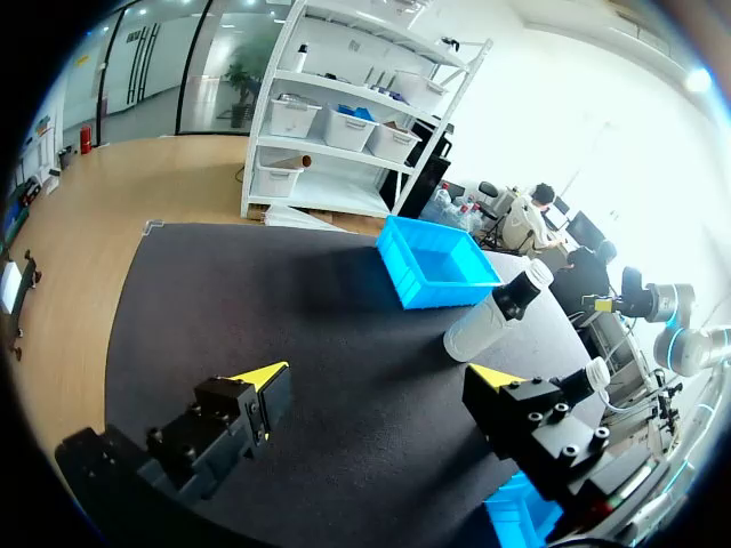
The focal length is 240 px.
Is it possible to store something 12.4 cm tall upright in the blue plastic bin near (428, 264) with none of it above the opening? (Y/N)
N
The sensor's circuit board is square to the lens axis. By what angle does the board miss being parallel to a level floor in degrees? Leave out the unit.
48
